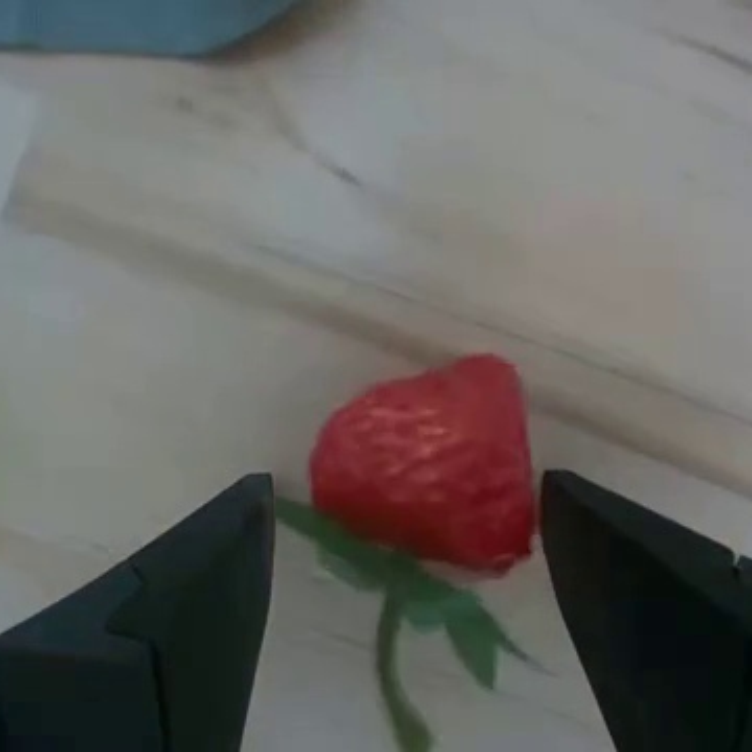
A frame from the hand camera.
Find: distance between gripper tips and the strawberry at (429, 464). The fingertips are 1.4 cm from the strawberry at (429, 464).
